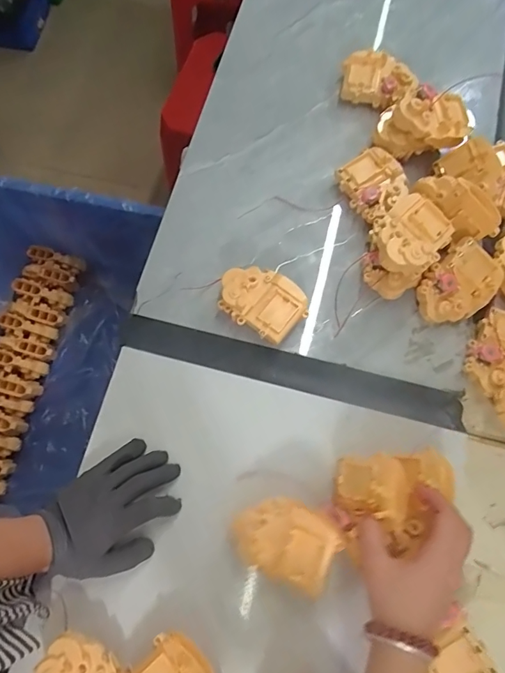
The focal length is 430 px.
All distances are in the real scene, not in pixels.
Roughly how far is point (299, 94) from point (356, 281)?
0.292 m

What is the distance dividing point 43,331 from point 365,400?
0.576m

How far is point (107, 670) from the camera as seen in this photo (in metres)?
0.398

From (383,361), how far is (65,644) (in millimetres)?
427

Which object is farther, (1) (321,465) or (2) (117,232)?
(2) (117,232)

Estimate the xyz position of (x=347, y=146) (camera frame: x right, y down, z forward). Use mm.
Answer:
(129, -258, 590)

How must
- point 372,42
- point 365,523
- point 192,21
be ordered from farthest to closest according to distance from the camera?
point 192,21 → point 372,42 → point 365,523

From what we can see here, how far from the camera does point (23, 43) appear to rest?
1629 mm

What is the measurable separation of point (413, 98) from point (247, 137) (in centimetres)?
21.4

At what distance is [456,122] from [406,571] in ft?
1.649

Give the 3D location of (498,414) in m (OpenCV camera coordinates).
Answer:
(0.261, 0.082, 0.459)

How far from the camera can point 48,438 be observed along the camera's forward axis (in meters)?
0.764

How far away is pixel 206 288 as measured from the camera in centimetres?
53.2

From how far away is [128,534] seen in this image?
444 millimetres

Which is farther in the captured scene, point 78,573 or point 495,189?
point 495,189

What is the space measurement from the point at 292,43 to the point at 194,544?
69.1 cm

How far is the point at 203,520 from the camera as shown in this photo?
46.2 cm

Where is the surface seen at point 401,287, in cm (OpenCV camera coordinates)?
(17.0, -5.6, 49.4)

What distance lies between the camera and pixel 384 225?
47.9 centimetres

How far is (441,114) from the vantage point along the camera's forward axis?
1.747 feet

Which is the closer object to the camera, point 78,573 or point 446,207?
point 78,573

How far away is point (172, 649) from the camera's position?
403mm

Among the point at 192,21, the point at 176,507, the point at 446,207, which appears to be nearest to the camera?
the point at 176,507
